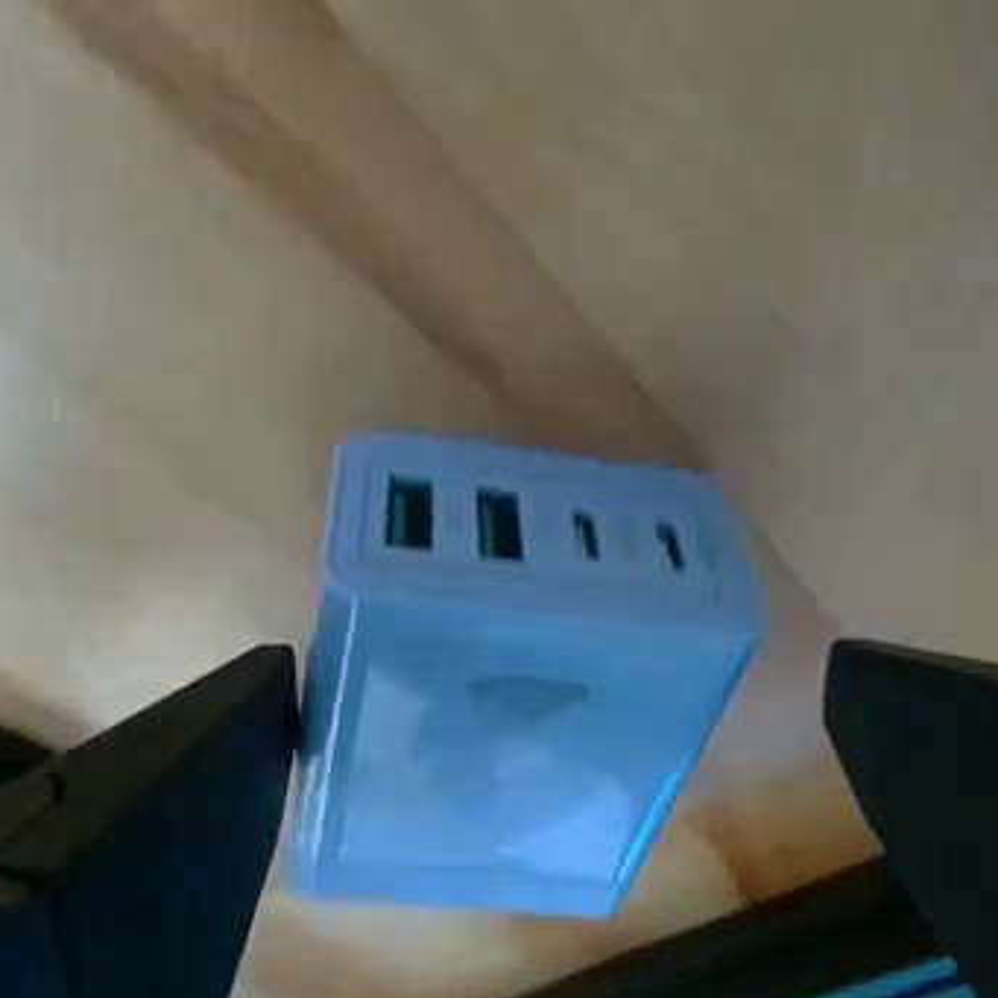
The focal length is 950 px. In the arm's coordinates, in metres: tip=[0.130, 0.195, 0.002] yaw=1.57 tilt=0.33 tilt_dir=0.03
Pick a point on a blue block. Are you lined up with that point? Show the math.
Blue block: pixel (537, 633)
Where the gripper would land: (580, 687)
Gap right in the picture ≈ -0.006 m
Gap up in the picture ≈ 0.020 m
Picture right, in the arm's axes = (cos(yaw), sin(yaw)) = (cos(1.57), sin(1.57)) = (0.001, 1.000)
Picture up, in the arm's axes = (-sin(yaw), cos(yaw)) = (-1.000, 0.001)
Move = gap right × picture right + gap up × picture up = -0.006 × (0.001, 1.000) + 0.020 × (-1.000, 0.001) = (-0.020, -0.006) m
Target = tip + move = (0.130, 0.195) + (-0.020, -0.006) = (0.110, 0.189) m
Distance to move = √((-0.020)² + (-0.006)²) = 0.021 m
Lined up (within 0.02 m)? 0.021 ≥ 0.02, so no
